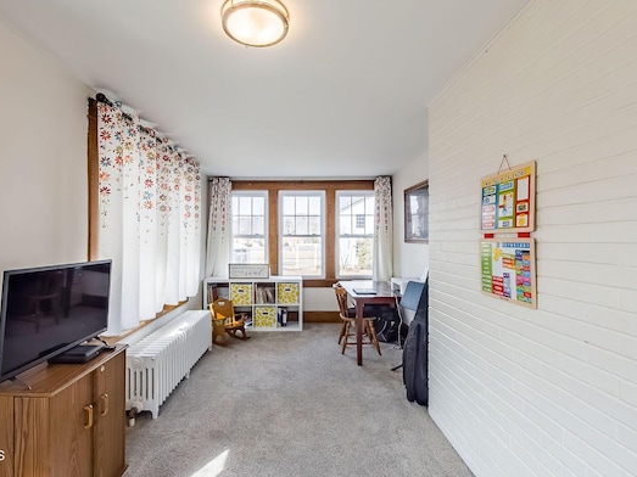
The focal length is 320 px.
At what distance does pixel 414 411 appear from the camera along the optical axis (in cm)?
268

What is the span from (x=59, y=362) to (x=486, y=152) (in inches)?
100

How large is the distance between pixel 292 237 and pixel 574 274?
439 centimetres

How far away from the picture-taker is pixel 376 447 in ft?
7.28

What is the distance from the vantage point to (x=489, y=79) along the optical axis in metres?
1.83

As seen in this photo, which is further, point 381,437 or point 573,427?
point 381,437

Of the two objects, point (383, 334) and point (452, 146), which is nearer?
point (452, 146)

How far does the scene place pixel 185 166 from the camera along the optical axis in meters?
3.81

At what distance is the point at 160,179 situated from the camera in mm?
3117

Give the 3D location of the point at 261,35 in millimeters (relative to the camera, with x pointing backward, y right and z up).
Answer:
(-1470, -268, 929)

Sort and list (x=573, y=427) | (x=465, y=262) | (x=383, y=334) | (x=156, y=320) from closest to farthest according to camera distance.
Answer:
1. (x=573, y=427)
2. (x=465, y=262)
3. (x=156, y=320)
4. (x=383, y=334)

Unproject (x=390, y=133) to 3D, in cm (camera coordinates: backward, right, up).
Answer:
(-324, 69, 103)

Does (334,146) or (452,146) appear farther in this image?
(334,146)

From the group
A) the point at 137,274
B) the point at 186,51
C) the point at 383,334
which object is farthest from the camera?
the point at 383,334

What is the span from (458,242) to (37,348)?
7.80 ft

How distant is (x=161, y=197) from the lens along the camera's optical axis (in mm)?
3144

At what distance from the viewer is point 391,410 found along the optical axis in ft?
8.83

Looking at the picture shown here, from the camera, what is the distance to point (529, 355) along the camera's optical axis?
1.54 meters

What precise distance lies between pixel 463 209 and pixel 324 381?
6.89ft

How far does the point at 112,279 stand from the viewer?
2276mm

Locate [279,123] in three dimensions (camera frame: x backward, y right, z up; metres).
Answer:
(-2.85, -0.36, 1.02)

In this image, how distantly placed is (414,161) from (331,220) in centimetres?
166

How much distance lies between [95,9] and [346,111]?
1.74m
